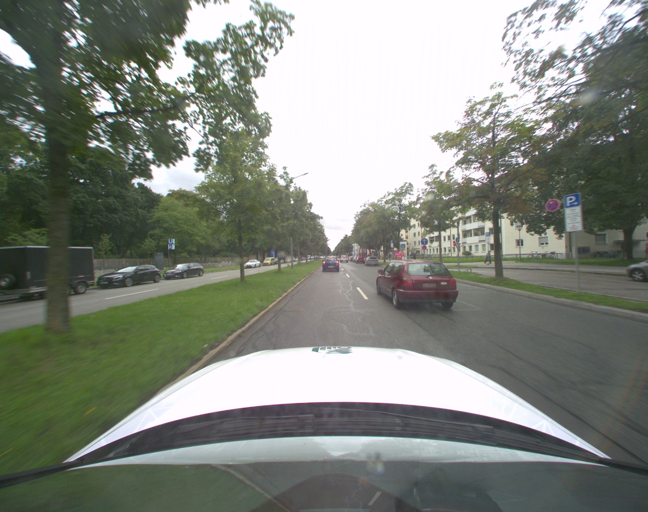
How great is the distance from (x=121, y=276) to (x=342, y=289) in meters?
15.4

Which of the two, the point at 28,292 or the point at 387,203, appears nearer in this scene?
the point at 28,292

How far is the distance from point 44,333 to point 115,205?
4443cm

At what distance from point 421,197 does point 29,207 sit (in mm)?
48738

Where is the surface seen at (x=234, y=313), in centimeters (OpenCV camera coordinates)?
(-214, 132, 550)

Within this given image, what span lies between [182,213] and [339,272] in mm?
41929

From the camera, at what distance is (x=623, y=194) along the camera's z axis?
54.2 feet

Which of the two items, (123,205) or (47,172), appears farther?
(123,205)

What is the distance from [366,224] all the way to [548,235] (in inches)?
1016

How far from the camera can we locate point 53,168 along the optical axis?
3.76 m

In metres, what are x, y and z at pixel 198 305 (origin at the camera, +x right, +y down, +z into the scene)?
(-3.51, 1.37, 6.56)

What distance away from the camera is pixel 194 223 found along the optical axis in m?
52.4

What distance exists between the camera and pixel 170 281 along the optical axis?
64.3ft

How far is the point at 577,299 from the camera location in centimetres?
744

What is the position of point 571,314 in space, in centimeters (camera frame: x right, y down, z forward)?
(603, 148, 600)

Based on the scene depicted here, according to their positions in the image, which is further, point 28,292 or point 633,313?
point 28,292

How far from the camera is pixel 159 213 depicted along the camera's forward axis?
43.0m

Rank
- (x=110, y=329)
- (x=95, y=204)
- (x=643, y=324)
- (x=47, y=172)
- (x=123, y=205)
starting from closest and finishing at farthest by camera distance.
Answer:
(x=47, y=172), (x=110, y=329), (x=643, y=324), (x=95, y=204), (x=123, y=205)

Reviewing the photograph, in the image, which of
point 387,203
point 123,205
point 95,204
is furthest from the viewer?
point 123,205

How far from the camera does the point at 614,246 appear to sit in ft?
101

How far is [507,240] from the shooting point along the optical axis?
41.1 m

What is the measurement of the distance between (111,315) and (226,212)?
7.08 meters

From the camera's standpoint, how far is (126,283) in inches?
646
